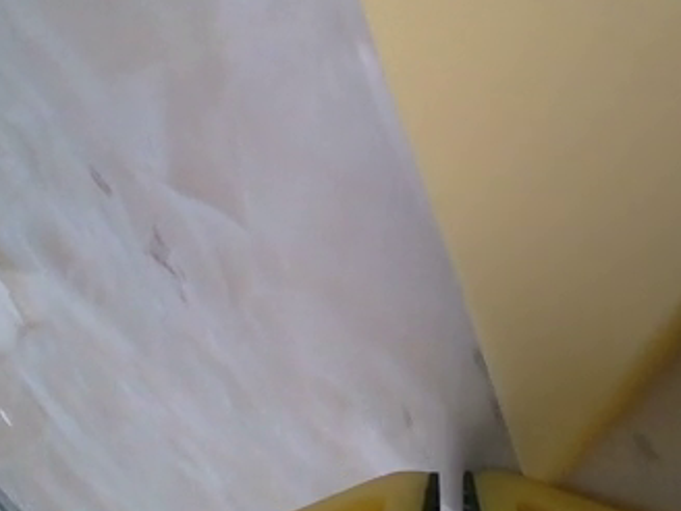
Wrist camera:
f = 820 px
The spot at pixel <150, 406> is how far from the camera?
0.144 m.
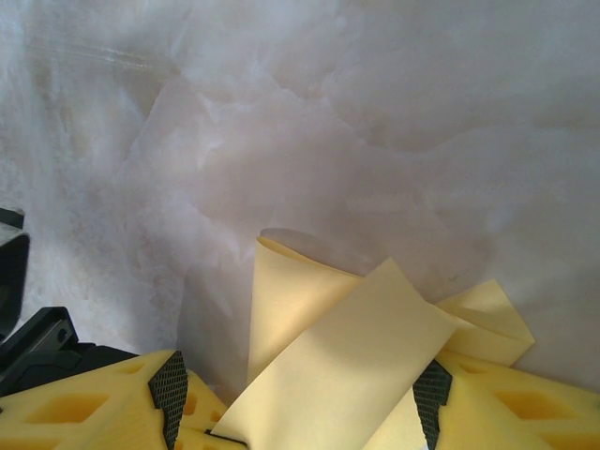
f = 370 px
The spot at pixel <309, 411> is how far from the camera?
0.105 m.
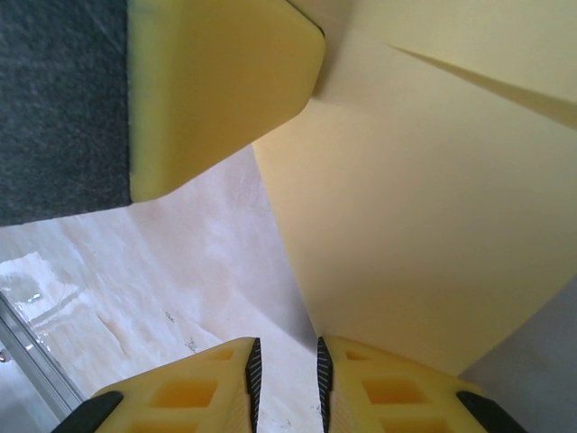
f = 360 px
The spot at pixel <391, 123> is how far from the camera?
0.068 m.
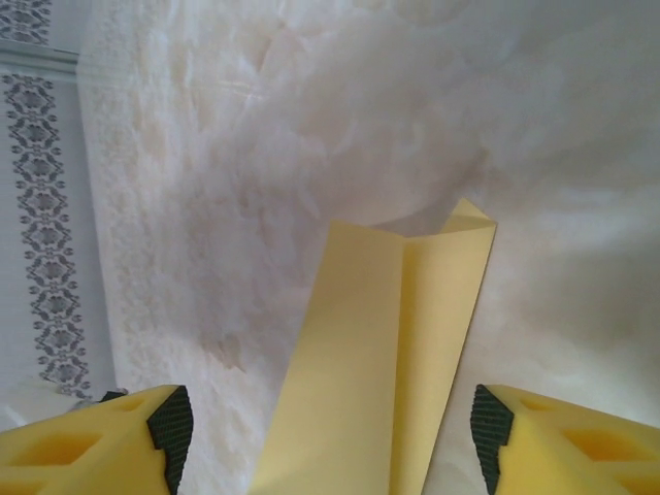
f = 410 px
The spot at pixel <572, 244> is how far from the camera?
0.104 m.
